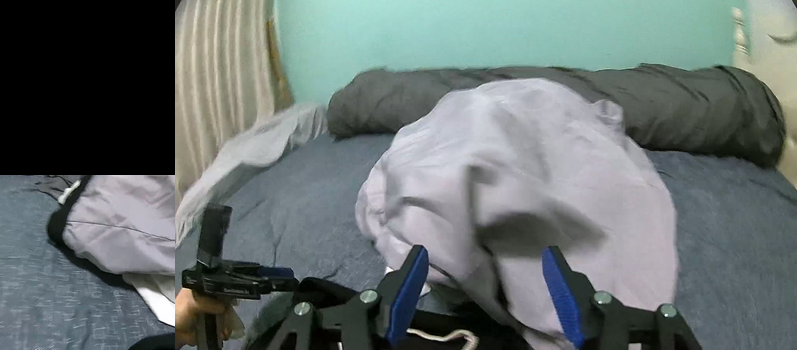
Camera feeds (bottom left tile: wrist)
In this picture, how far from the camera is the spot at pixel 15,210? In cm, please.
35.1 cm
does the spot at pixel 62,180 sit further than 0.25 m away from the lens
Yes
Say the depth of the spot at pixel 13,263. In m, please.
0.236 m
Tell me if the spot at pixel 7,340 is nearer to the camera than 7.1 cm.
No
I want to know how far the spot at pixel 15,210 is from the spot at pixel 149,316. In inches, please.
12.4 in
